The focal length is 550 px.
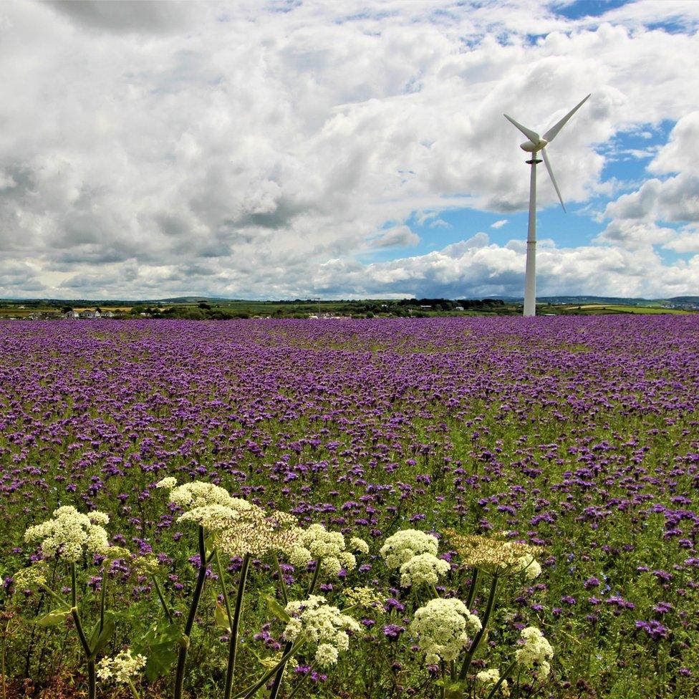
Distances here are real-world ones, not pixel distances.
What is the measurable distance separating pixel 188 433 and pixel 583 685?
8.40 m

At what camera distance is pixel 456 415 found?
13086 millimetres

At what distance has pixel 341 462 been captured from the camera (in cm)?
1007

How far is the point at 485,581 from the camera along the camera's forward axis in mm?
6301

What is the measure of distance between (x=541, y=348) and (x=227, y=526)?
23.1 m

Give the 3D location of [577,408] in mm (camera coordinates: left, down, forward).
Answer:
(-5528, 1432, 13352)

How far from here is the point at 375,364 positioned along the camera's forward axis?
1997 centimetres

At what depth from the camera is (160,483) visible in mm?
3445

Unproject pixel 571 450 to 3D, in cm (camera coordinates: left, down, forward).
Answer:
(-410, 187, 1018)

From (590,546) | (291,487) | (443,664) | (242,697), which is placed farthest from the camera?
(291,487)

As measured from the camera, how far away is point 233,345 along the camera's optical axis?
25.0 metres

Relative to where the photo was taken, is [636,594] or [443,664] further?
[636,594]

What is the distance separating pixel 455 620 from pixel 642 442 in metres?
10.00

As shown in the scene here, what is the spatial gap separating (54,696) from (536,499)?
6444 mm

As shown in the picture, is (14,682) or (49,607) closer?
(14,682)

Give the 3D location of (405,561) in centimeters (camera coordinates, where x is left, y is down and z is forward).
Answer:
(-36, 136, 355)

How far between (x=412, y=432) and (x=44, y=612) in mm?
7885

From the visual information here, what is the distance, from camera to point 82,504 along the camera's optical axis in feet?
26.5

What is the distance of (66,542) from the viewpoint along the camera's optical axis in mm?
3127

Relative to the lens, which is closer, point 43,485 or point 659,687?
point 659,687

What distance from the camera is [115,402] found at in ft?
42.9

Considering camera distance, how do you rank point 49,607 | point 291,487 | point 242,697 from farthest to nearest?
point 291,487 > point 49,607 > point 242,697

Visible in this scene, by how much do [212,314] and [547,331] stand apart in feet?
107
